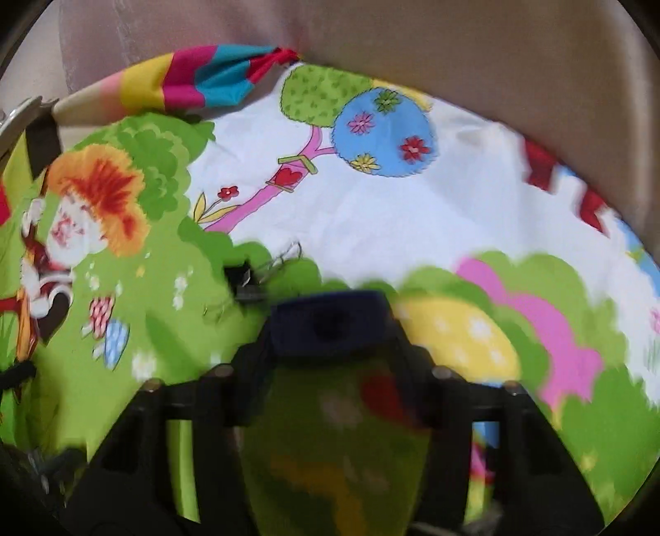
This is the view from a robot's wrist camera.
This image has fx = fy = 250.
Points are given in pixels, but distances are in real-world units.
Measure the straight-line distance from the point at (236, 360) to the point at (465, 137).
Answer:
roughly 21.1 cm
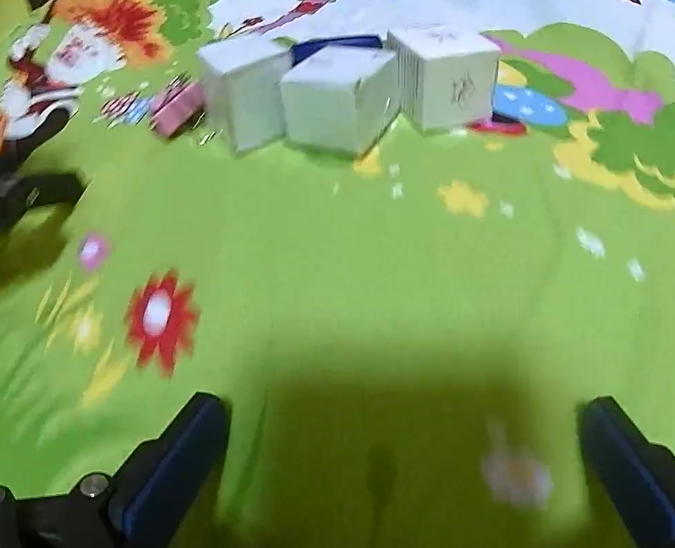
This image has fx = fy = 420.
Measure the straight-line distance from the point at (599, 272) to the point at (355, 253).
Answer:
roughly 8.8 cm
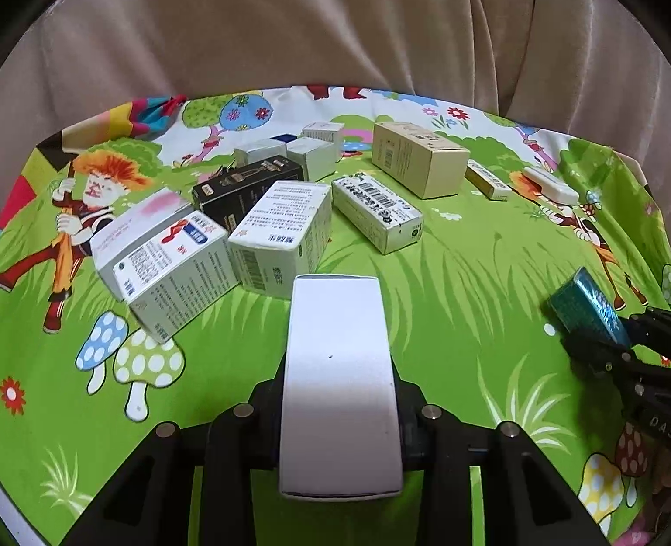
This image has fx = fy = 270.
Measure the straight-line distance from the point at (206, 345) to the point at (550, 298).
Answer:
roughly 21.9 cm
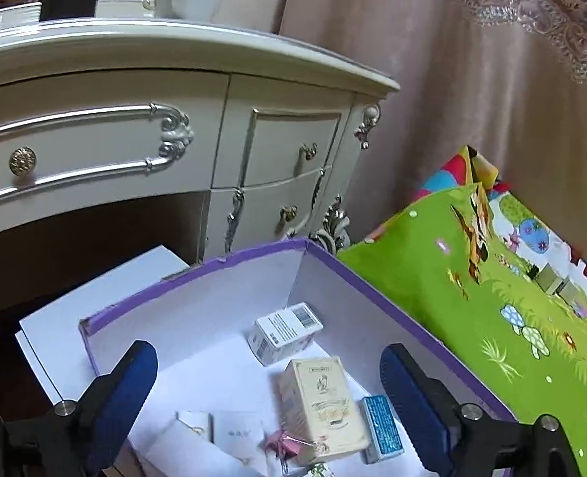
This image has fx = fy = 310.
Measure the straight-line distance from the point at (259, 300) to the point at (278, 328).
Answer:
roughly 4.0 cm
